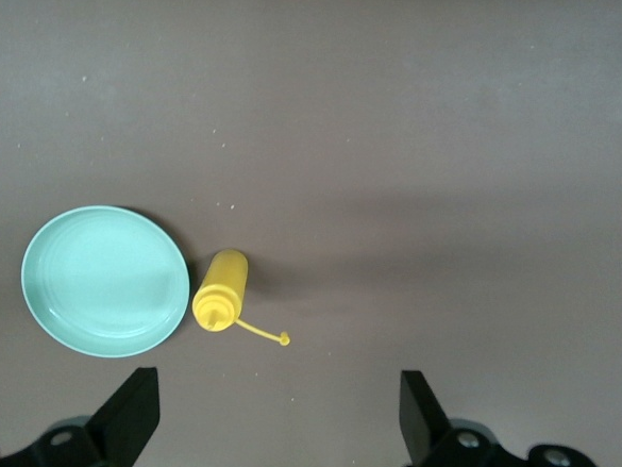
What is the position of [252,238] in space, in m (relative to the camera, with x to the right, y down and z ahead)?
(-0.076, 0.007, 0.535)

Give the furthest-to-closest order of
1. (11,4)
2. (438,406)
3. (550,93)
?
1. (550,93)
2. (11,4)
3. (438,406)

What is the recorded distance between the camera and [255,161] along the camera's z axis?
51.3 cm

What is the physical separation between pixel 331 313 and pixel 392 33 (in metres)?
0.367

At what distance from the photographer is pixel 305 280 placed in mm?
555

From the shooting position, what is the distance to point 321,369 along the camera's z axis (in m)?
0.590

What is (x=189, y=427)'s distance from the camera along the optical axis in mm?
595

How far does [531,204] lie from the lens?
0.560 meters

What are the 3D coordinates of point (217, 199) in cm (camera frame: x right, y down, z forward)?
(-11.8, -4.3, 52.0)

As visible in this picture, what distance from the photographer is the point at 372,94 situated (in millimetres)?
507

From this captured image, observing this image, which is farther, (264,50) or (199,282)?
(199,282)

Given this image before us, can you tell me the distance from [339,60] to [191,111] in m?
0.188

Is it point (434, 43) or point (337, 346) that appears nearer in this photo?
point (434, 43)

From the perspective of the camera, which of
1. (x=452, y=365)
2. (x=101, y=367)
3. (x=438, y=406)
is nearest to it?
(x=438, y=406)

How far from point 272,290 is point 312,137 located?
208 mm

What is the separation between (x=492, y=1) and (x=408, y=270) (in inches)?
13.86

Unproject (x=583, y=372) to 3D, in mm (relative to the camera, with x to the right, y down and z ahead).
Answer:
(422, 216, 633)

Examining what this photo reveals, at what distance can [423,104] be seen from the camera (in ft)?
1.690

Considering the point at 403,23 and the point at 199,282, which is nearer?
the point at 403,23

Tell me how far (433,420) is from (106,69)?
51.1cm

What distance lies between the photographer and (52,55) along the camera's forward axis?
1.523ft

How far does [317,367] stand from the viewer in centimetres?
58.8

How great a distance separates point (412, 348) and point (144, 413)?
51.0 cm
